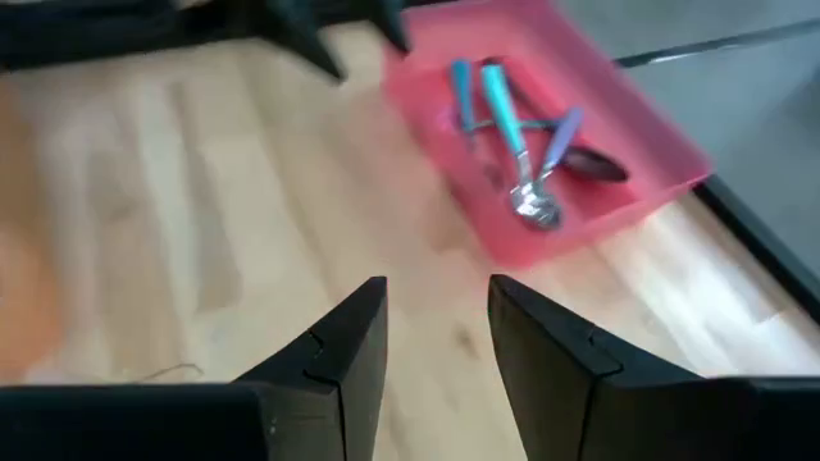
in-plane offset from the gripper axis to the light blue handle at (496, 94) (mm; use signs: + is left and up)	(-71, 37)
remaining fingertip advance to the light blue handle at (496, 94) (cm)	34
